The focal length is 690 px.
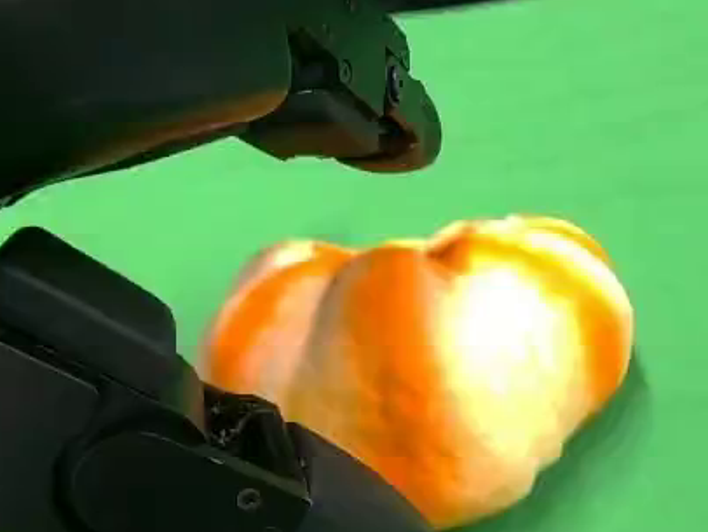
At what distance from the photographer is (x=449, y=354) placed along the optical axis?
134 mm

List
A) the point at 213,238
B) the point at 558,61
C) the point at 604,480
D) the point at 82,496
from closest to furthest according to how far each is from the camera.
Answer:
the point at 82,496 → the point at 604,480 → the point at 213,238 → the point at 558,61

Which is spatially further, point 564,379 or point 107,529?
point 564,379

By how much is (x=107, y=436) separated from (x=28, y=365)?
1.2 cm

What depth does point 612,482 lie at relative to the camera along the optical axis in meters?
0.156

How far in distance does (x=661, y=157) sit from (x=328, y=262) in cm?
16.6

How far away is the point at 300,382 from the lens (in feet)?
0.453

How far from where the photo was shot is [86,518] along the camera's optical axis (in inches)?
3.15

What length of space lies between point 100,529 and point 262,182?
10.36 inches

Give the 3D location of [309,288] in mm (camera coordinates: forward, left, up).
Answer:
(150, 10, -5)

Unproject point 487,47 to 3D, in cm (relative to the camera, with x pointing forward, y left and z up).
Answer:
(40.9, -7.7, 12.7)

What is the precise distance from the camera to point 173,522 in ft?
0.274

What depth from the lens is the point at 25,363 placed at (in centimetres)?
7.5

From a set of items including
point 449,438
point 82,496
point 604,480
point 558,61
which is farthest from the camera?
point 558,61

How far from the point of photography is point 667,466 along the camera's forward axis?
0.156m

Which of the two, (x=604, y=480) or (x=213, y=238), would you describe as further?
(x=213, y=238)

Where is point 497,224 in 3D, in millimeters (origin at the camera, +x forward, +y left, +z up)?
(170, -34, 10)

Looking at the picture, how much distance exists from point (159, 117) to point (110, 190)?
32.8 cm

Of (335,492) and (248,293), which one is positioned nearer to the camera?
(335,492)

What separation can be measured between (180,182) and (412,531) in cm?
29.0

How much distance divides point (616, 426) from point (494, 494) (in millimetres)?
48

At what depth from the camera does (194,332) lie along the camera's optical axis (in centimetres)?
24.2

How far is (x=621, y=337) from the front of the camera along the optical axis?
0.520 ft
